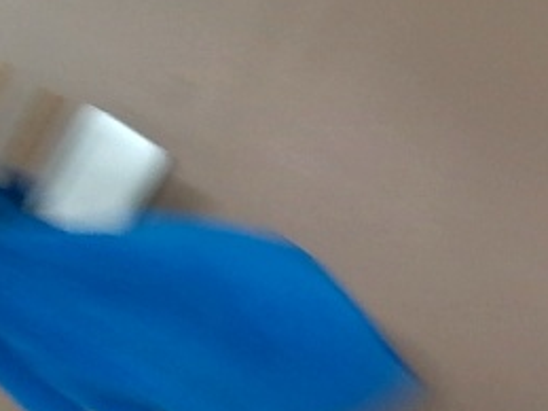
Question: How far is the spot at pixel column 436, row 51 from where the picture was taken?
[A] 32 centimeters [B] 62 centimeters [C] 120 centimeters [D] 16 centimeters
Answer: B

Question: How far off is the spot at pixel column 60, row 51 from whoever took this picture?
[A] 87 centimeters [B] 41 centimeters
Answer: A

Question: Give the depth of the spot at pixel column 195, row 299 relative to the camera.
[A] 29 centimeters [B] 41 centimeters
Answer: A

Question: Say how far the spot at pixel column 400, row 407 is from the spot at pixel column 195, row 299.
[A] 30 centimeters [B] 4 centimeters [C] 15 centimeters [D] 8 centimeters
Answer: A

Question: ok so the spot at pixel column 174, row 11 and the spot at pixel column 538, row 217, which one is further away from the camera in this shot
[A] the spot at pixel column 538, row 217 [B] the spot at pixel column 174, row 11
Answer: B

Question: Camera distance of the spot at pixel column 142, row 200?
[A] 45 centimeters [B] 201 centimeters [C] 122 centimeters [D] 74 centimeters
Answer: D

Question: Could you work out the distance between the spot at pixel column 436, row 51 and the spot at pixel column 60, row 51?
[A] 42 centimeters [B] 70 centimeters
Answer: A

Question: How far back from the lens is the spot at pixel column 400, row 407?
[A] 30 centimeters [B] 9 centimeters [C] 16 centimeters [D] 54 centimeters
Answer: D

